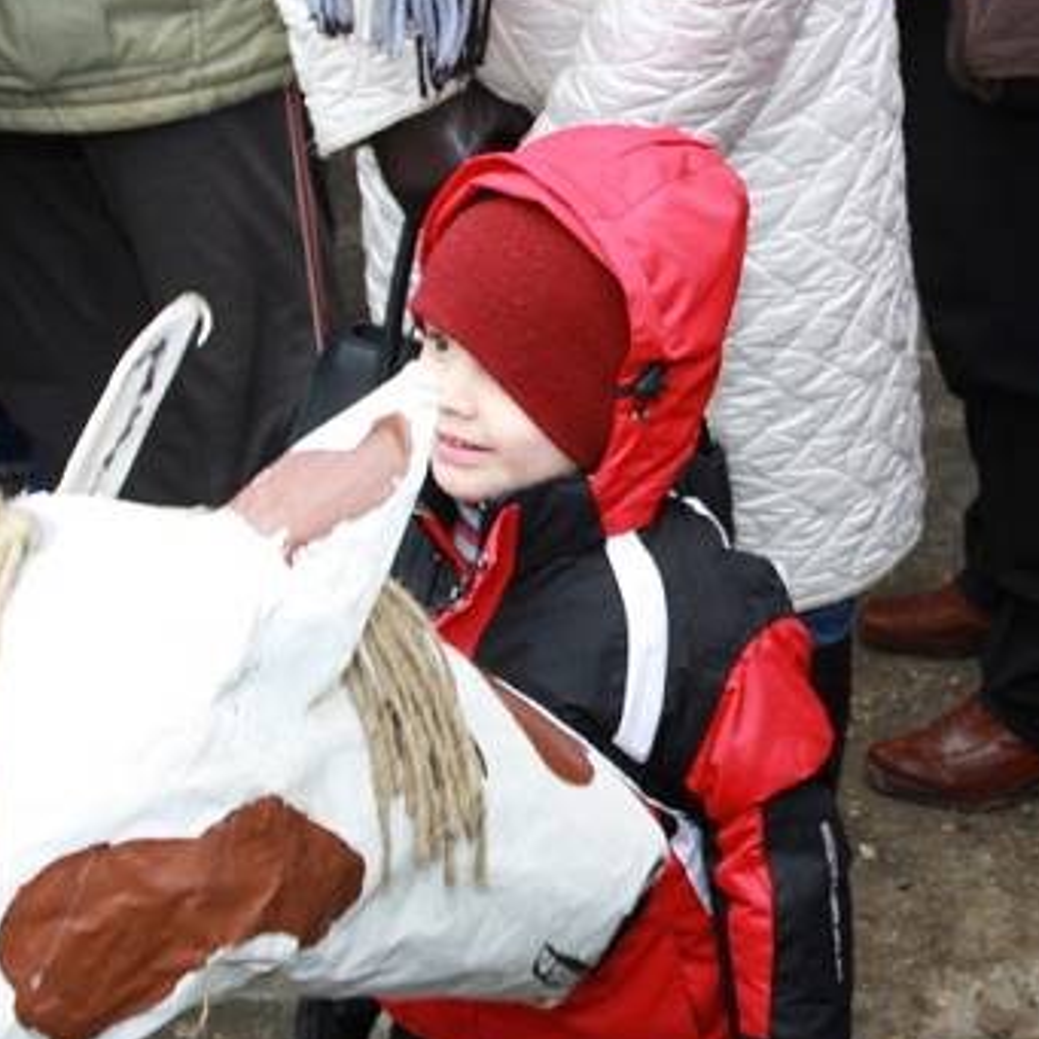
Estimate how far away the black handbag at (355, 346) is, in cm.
239.5
